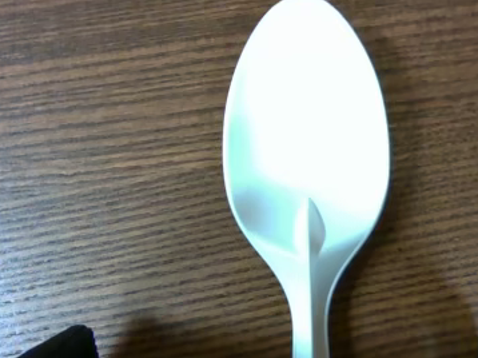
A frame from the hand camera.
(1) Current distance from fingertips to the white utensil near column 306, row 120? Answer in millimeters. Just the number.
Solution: 51
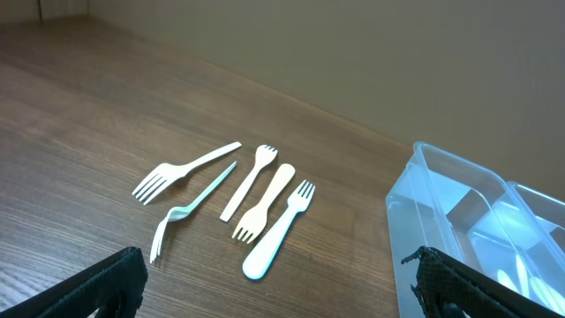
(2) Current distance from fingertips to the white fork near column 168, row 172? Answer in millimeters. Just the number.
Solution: 253
